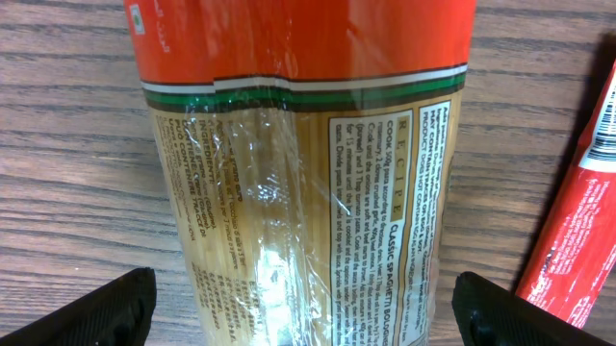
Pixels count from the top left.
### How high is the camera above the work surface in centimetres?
The camera is at 10.0 cm.

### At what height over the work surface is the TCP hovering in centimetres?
The tips are 2.6 cm up.

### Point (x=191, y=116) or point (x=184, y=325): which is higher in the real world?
Point (x=191, y=116) is higher.

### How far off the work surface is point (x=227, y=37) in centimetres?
It's 3.5 cm up.

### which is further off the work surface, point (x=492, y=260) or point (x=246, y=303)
Point (x=246, y=303) is higher.

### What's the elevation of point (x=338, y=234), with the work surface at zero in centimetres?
It's 3.8 cm up.

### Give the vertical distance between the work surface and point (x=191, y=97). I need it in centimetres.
Its height is 3.3 cm.

